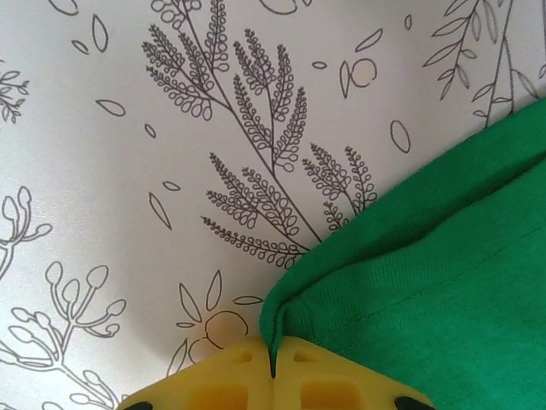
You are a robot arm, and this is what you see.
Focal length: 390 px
The distance from the camera to pixel [177, 313] is 4 inches.
The distance between the lens and pixel [333, 36] is 3 inches.
The direct distance between pixel [408, 333] and pixel [177, 313] works out to 2 inches.
